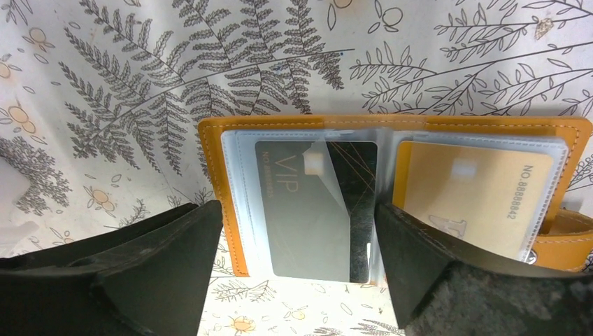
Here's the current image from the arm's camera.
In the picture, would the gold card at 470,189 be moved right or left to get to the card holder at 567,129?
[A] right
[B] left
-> [A] right
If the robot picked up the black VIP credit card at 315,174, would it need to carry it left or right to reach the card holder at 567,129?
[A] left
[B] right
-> [B] right
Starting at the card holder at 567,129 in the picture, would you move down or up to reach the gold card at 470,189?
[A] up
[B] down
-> [B] down
